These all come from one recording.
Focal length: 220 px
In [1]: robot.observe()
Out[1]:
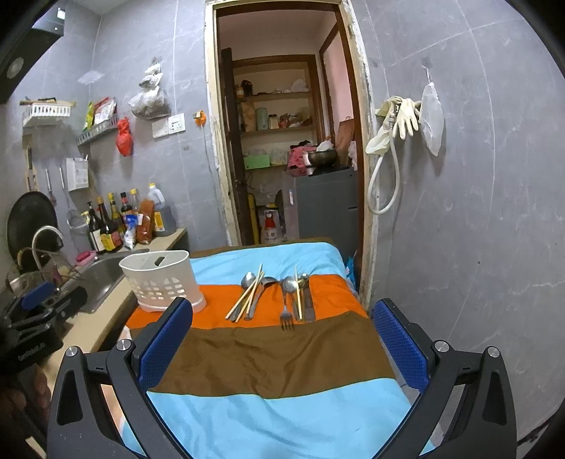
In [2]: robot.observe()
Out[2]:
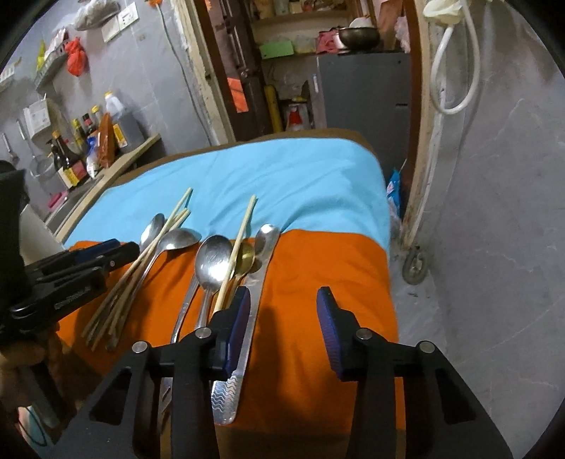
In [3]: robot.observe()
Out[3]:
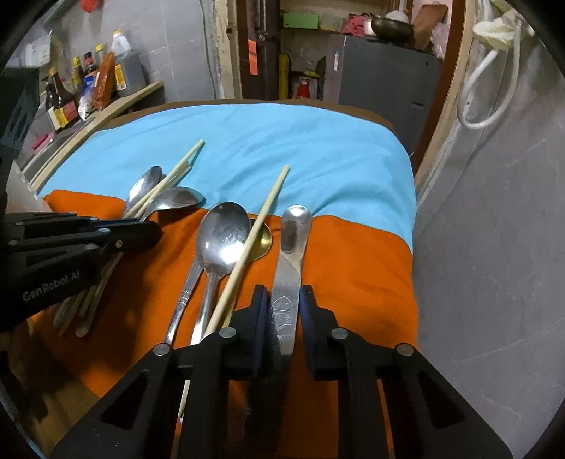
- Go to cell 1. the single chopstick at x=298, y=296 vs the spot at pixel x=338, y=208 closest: the single chopstick at x=298, y=296
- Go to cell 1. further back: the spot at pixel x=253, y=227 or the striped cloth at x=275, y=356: the spot at pixel x=253, y=227
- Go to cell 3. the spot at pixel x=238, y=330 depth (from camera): 8.2 cm
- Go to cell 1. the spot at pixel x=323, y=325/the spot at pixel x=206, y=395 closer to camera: the spot at pixel x=206, y=395
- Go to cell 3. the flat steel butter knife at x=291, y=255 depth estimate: 13.6 cm
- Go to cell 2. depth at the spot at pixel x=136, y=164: 63.4 cm
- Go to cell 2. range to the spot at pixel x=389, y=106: 79.9 cm
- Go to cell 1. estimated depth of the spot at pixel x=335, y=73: 142.7 cm
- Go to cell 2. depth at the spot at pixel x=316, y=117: 116.2 cm
